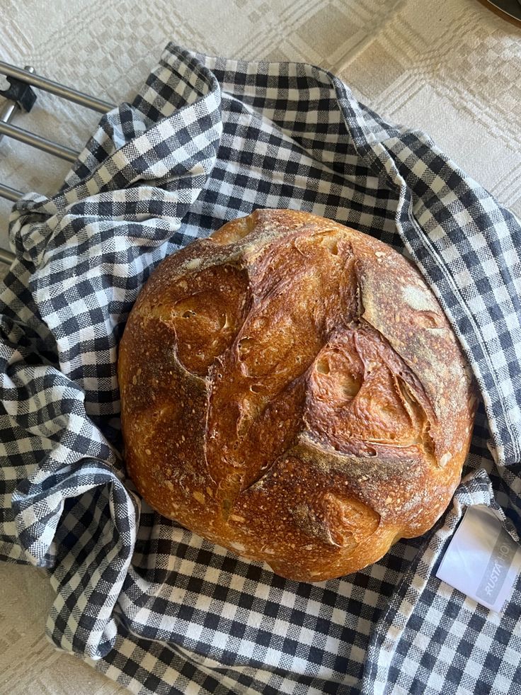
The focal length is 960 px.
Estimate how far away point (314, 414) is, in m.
0.556
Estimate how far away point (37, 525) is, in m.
0.593
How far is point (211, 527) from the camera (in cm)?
58.8
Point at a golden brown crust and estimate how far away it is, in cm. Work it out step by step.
Pixel: (294, 394)
Endpoints: (175, 255), (413, 535)
Size in pixels = √((413 - 175)² + (535 - 255)²) = 367 px
Real size ≈ 22.0 cm
Depth = focal length · real size / size in pixels = 960 · 22.0 / 367 = 57.5 cm
